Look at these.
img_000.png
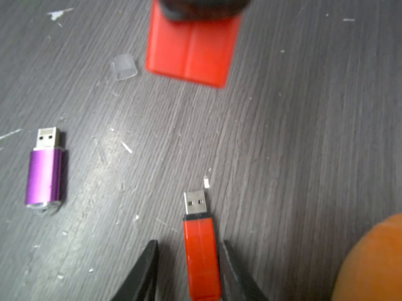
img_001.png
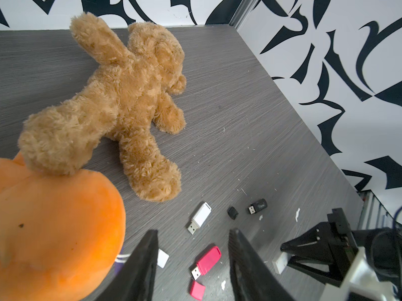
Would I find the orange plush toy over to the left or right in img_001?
left
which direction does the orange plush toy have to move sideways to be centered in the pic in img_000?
left
